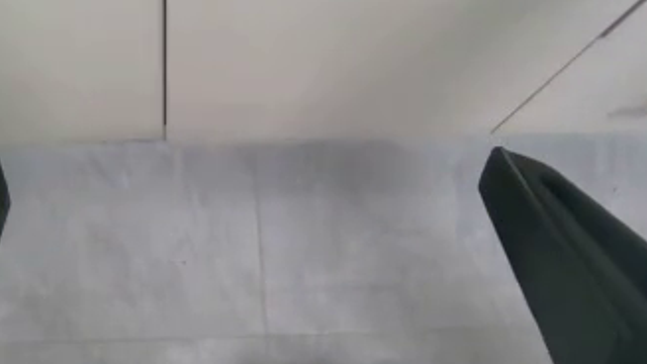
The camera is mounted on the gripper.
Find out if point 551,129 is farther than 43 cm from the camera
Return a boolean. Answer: True
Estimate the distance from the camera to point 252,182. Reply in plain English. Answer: 82.1 cm.
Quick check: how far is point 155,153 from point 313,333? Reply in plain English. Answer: 30.2 cm or so.
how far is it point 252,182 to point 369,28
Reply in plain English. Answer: Just about 34.1 cm.
